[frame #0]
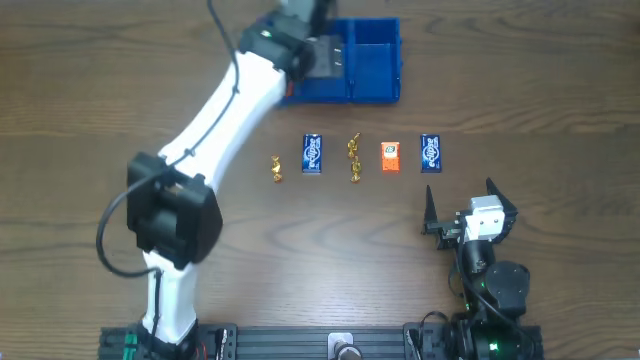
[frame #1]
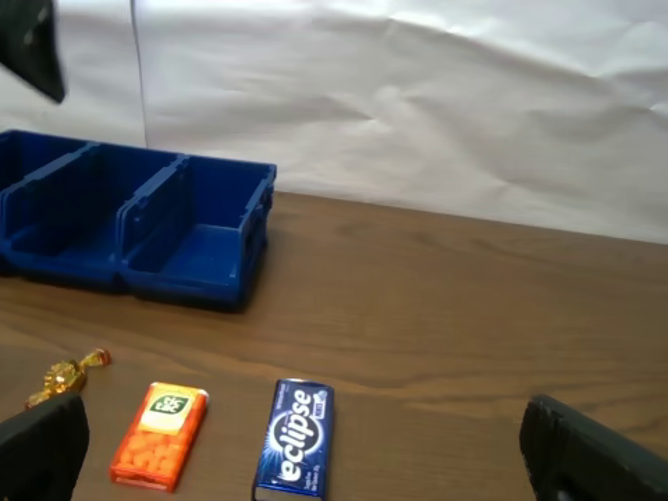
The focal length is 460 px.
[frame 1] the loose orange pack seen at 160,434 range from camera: 10.2 inches
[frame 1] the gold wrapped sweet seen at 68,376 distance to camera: 11.3 inches
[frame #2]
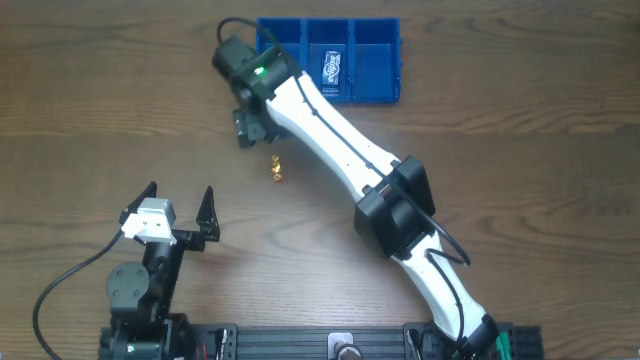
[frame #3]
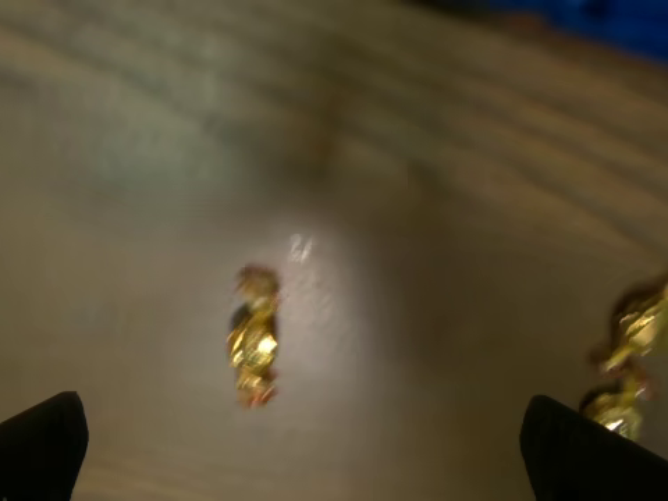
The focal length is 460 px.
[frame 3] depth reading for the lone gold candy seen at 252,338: 7.9 inches
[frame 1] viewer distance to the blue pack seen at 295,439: 10.1 inches
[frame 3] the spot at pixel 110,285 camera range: 7.4 inches
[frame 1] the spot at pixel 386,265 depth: 19.3 inches
